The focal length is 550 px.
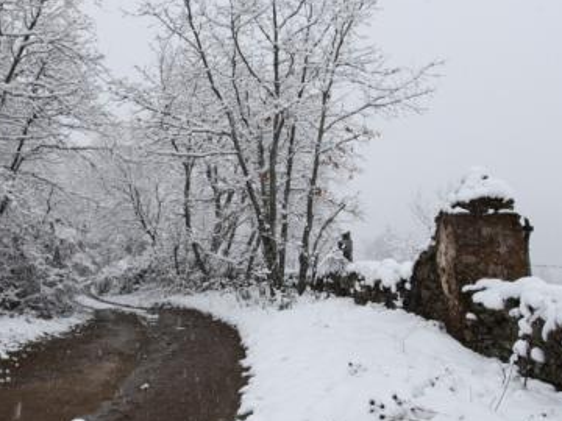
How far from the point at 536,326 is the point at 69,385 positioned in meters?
6.91

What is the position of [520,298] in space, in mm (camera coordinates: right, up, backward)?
(3121, -1180, -7262)

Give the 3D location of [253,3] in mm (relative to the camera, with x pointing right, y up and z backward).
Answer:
(-889, 6248, -17381)

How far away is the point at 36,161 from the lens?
17.1 m

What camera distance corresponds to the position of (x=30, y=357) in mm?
10347

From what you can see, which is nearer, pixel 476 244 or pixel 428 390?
pixel 428 390

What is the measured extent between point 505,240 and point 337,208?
12.0 meters

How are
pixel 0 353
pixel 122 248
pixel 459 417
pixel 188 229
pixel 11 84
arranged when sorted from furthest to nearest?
1. pixel 122 248
2. pixel 188 229
3. pixel 11 84
4. pixel 0 353
5. pixel 459 417

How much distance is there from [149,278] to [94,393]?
69.8 feet

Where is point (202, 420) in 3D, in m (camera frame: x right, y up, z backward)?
(-1.04, -2.75, -6.91)

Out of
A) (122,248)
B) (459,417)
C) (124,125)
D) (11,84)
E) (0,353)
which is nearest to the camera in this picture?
(459,417)

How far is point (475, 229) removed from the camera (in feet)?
29.8

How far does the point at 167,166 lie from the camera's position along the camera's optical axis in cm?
2532

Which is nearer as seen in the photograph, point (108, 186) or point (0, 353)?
point (0, 353)

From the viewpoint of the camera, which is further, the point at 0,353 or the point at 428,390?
the point at 0,353

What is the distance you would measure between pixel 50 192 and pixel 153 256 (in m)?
11.1

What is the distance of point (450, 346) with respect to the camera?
8.44 m

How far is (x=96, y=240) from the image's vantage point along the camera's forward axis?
22000mm

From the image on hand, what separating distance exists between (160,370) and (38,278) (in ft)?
24.4

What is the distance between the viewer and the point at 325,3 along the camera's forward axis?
1772 cm

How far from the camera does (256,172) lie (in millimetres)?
17443

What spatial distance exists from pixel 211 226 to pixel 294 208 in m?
4.37

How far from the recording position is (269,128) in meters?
17.8
